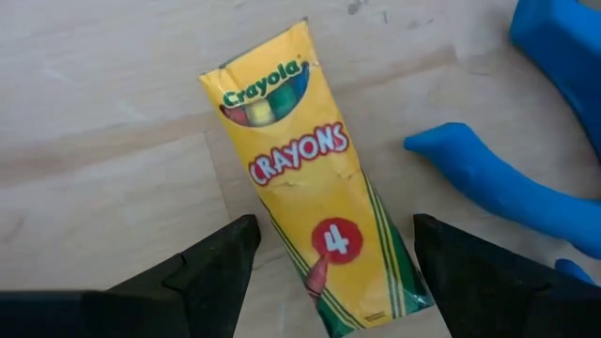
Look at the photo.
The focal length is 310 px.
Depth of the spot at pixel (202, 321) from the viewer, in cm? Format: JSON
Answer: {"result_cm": 6.7}
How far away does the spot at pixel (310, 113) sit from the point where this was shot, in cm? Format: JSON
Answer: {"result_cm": 8.3}
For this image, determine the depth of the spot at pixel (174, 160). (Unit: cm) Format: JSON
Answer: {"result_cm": 10.9}
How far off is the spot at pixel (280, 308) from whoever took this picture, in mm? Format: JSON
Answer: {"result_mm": 115}
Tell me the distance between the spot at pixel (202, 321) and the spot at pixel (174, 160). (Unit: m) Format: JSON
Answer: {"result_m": 0.061}
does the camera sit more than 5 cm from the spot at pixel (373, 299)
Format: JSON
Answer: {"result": true}
